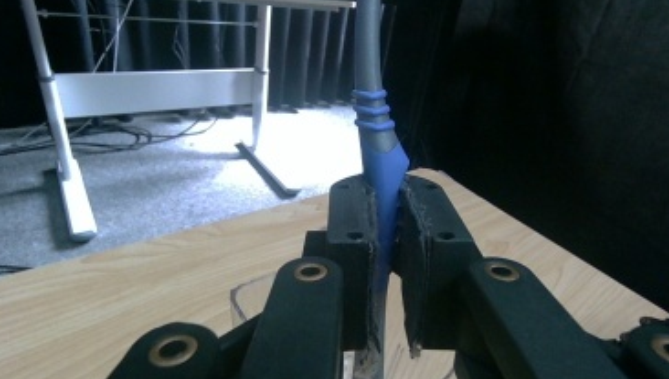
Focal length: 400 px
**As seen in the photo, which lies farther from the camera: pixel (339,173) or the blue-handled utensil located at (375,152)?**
pixel (339,173)

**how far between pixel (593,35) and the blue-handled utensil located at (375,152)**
roughly 1325 millimetres

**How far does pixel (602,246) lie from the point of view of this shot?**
roughly 1178 millimetres

